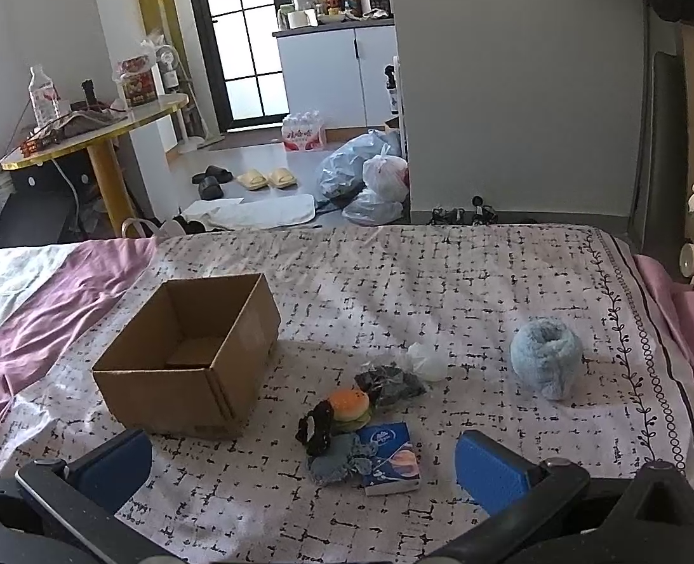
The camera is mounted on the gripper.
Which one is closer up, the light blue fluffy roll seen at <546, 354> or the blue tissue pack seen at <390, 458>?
the blue tissue pack
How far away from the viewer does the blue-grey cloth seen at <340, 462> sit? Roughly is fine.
439 mm
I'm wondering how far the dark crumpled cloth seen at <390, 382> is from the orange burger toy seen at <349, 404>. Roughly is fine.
56 mm
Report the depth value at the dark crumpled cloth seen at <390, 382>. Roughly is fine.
514 mm
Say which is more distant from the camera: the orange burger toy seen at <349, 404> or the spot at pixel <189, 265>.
the spot at pixel <189, 265>
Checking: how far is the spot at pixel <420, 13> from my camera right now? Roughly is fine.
1464 mm
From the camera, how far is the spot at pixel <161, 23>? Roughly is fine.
3000 mm
